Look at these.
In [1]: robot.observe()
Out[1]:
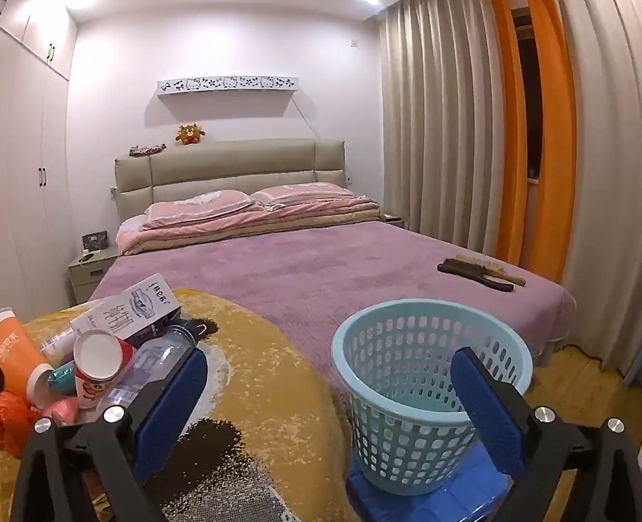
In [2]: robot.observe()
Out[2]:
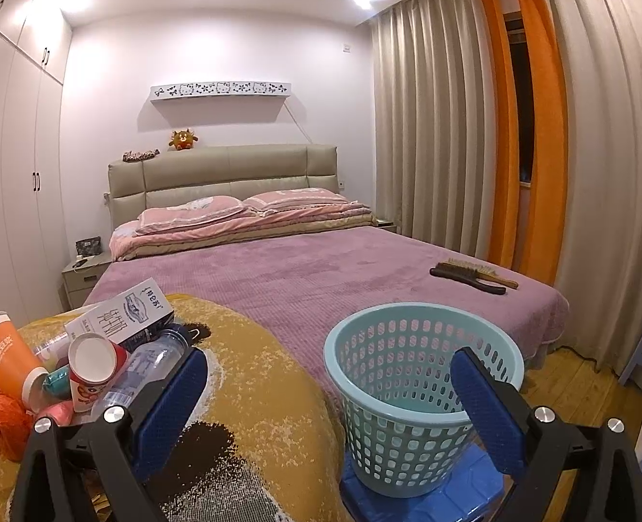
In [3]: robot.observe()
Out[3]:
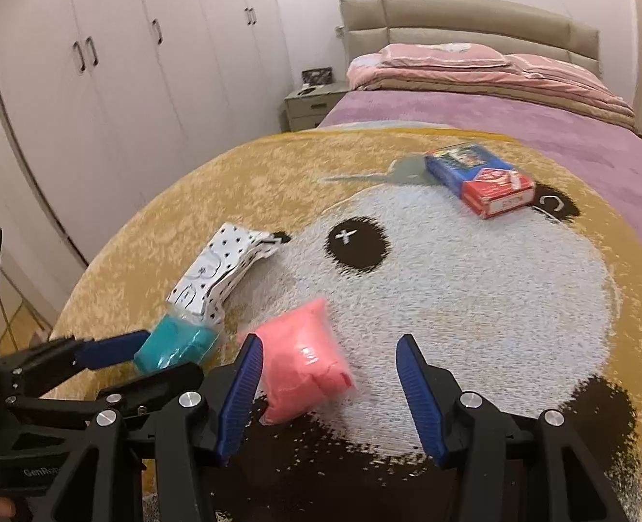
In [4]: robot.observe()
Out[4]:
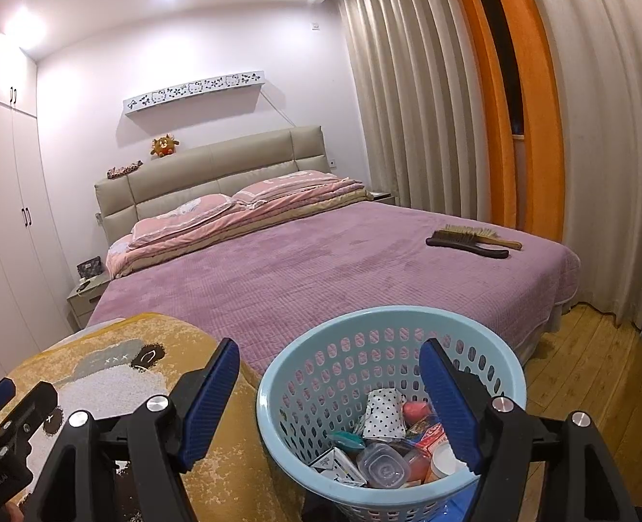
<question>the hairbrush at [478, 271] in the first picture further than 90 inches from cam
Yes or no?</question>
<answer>No.</answer>
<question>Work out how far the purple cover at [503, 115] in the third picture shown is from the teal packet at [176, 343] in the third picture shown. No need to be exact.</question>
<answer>49 inches.</answer>
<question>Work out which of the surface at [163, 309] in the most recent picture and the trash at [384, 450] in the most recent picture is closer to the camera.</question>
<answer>The trash at [384, 450] in the most recent picture.</answer>
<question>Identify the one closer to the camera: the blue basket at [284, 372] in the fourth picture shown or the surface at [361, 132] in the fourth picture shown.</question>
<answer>The blue basket at [284, 372] in the fourth picture shown.</answer>
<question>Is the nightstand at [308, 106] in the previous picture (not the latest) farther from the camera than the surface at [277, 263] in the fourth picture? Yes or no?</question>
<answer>Yes.</answer>
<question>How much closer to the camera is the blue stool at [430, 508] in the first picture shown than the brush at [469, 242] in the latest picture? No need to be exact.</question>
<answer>25 inches.</answer>
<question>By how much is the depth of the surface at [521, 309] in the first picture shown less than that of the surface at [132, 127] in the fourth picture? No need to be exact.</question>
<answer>42 inches.</answer>
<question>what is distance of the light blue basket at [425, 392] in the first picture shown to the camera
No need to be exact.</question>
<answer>18 inches.</answer>
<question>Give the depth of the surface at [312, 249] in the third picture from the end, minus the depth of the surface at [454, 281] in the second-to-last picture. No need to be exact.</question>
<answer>53 inches.</answer>
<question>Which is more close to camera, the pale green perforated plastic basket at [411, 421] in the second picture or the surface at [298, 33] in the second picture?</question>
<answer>The pale green perforated plastic basket at [411, 421] in the second picture.</answer>
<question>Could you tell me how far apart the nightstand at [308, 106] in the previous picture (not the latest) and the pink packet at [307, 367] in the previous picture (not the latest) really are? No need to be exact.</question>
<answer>83 inches.</answer>
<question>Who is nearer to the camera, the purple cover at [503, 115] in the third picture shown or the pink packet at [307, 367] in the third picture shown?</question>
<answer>The pink packet.</answer>
